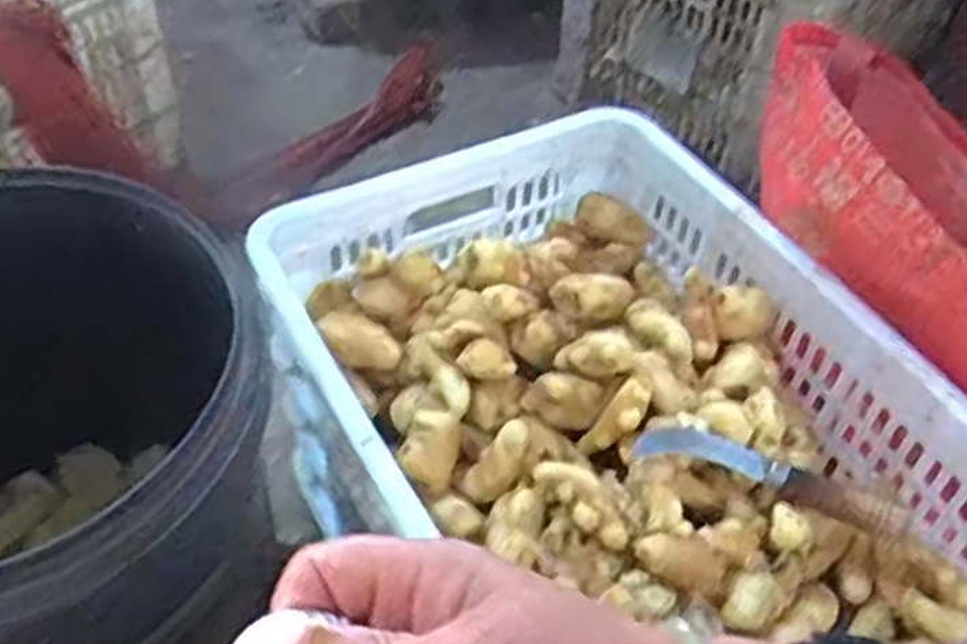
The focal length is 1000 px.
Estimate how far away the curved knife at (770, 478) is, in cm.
65.9
